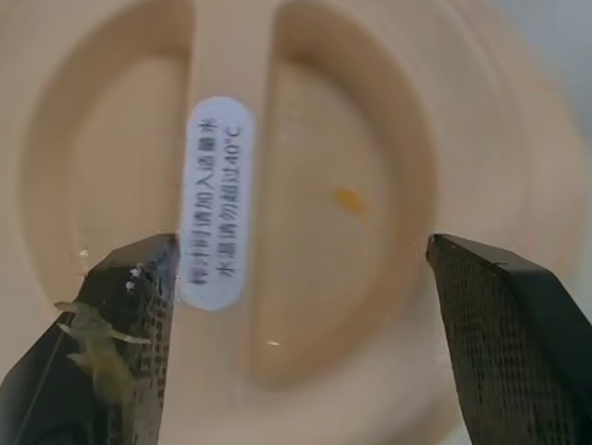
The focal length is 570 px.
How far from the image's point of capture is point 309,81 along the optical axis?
121 millimetres

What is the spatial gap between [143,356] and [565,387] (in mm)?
52

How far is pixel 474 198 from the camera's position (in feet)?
0.377

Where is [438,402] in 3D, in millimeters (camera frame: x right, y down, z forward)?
(26, 33, 107)

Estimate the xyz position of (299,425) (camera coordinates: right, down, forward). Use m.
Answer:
(0.000, 0.037, 0.105)

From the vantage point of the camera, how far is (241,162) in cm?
11.1

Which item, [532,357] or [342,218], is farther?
[342,218]

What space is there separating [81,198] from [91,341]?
57 millimetres

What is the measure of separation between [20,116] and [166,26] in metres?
0.036

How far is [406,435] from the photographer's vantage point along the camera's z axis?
0.107 metres

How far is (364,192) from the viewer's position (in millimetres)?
121

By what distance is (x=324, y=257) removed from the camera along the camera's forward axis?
0.387 feet

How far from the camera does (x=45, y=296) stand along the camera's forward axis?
10.9 centimetres

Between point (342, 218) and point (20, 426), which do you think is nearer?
point (20, 426)

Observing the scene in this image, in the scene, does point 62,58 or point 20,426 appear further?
point 62,58

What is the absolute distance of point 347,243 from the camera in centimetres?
11.9

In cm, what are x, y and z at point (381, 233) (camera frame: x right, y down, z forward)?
(1.7, 0.2, 11.9)

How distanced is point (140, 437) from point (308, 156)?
0.066 m

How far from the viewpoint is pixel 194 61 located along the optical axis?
4.49 inches

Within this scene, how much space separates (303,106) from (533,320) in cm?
6.7

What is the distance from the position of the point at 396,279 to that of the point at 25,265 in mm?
74
